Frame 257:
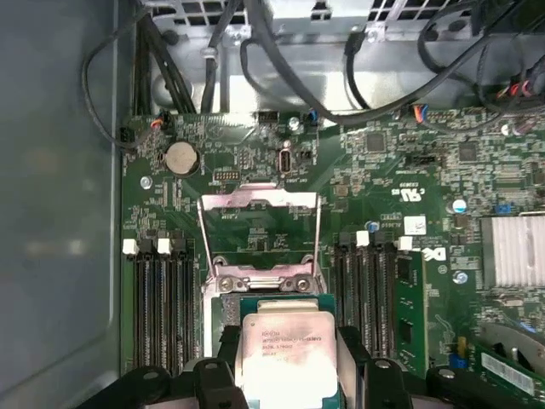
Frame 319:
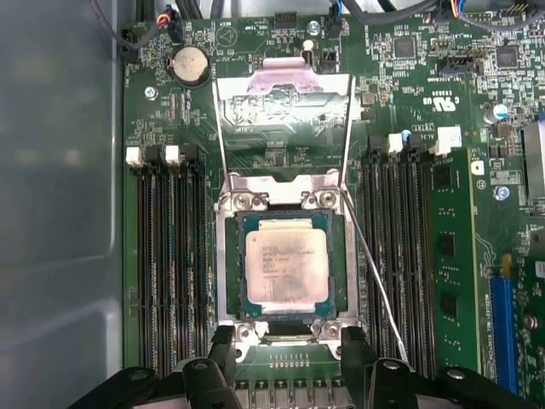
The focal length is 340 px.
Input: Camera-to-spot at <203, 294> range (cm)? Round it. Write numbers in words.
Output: Eighteen centimetres
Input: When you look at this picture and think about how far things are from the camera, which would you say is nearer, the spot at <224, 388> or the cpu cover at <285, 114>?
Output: The spot at <224, 388>
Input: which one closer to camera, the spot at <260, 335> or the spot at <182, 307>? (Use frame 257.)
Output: The spot at <260, 335>
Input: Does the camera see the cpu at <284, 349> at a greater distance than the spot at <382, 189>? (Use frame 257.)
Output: Nope
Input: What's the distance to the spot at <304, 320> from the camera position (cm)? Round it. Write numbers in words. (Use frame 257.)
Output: Sixteen centimetres
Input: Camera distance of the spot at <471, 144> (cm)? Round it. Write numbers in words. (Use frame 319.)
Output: Nineteen centimetres
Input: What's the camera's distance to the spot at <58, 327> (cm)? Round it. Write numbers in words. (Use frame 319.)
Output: Fourteen centimetres
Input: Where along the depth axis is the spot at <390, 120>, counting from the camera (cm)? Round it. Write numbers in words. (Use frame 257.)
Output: Twenty-one centimetres
